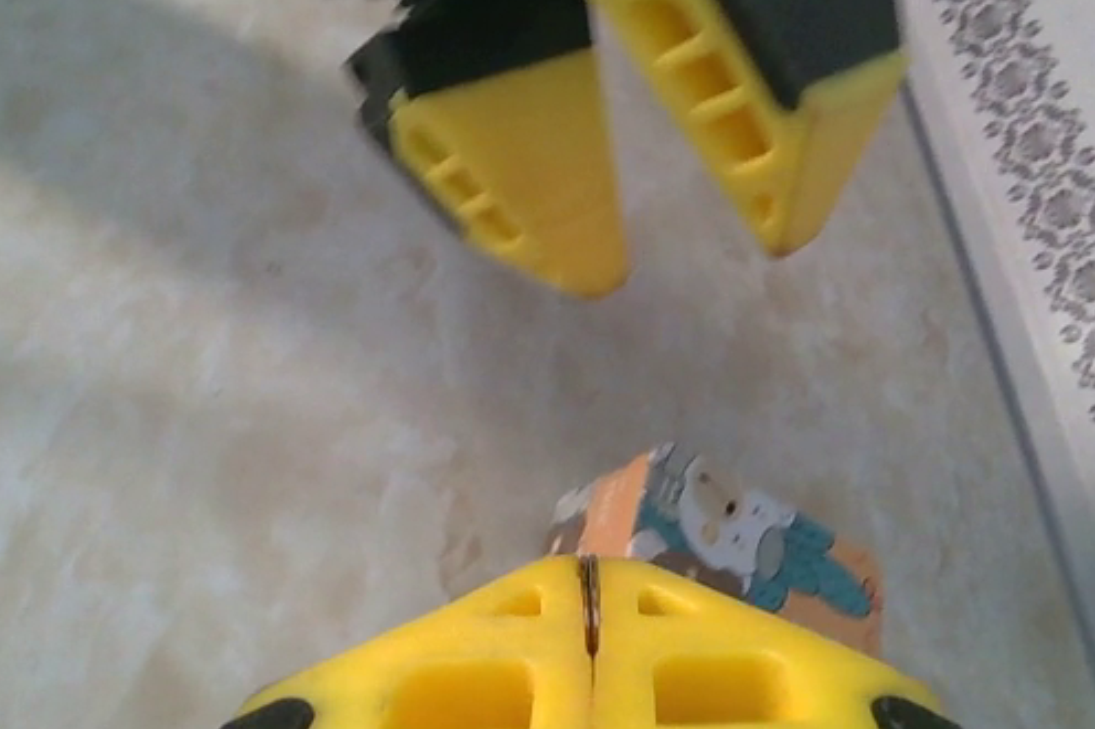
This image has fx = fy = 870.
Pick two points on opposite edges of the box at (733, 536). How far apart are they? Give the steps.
Actual span ≈ 13.4 cm
Opposite edges: (583, 488), (879, 583)
Span in the image = √((879 - 583)² + (583 - 488)²) = 311 px
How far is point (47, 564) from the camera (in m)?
0.28
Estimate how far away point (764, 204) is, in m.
0.15
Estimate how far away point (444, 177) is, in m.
0.20
